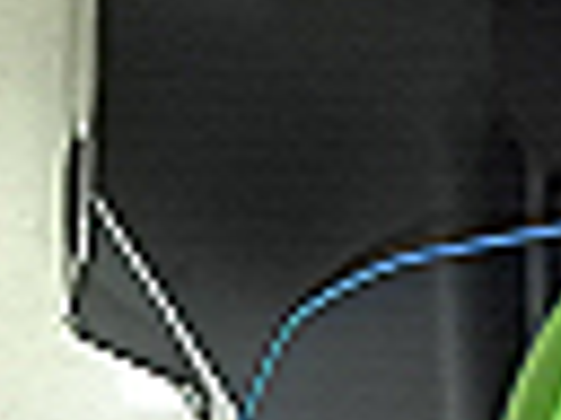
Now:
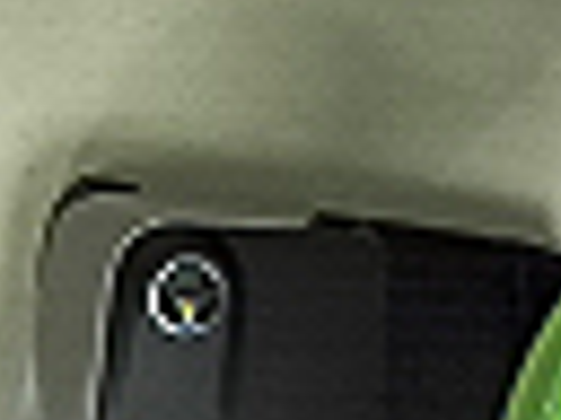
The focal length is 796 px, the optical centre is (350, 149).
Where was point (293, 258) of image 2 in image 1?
out of view
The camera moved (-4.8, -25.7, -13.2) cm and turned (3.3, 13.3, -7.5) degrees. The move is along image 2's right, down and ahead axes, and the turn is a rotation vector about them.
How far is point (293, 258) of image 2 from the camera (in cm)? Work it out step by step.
In image 1: out of view, so can't triangulate
Depth ~ 60.1 cm
